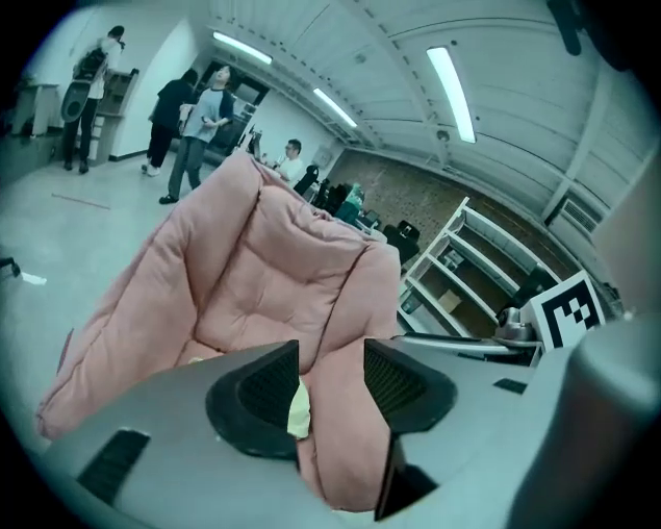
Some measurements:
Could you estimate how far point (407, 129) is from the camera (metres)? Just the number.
2.40
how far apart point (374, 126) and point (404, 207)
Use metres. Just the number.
2.23
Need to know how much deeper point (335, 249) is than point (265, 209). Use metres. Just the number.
0.07
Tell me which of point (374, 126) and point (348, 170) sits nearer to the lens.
point (374, 126)
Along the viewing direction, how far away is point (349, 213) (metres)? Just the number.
2.58
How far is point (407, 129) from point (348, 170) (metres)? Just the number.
2.25
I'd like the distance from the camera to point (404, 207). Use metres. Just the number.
3.00
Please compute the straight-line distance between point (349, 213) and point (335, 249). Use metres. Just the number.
2.28
